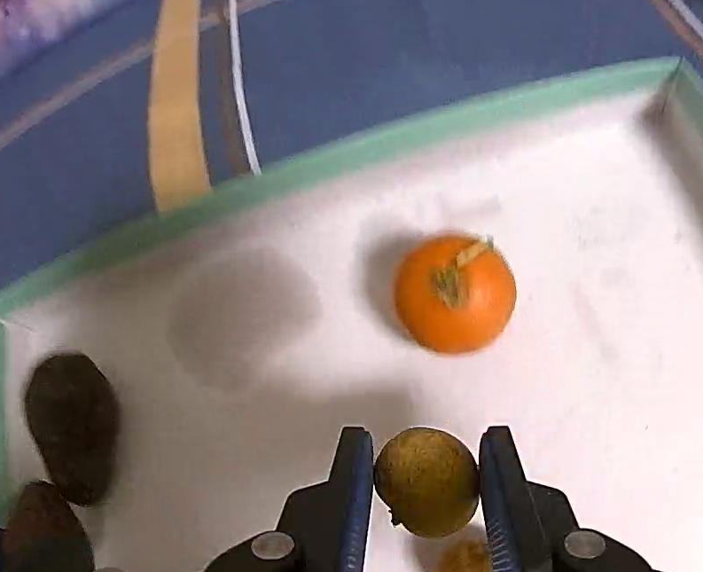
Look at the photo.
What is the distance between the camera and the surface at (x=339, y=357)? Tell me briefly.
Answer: Along the camera's viewing axis, the surface at (x=339, y=357) is 17.5 cm out.
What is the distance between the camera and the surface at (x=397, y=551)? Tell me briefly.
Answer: Along the camera's viewing axis, the surface at (x=397, y=551) is 14.9 cm out.
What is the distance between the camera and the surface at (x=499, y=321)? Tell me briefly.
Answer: Along the camera's viewing axis, the surface at (x=499, y=321) is 14.4 cm out.
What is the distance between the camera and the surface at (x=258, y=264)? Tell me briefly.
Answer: Along the camera's viewing axis, the surface at (x=258, y=264) is 19.5 cm out.
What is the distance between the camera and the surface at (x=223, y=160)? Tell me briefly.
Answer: Along the camera's viewing axis, the surface at (x=223, y=160) is 21.1 cm out.
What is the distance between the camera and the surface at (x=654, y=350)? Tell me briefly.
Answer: Along the camera's viewing axis, the surface at (x=654, y=350) is 14.8 cm out.
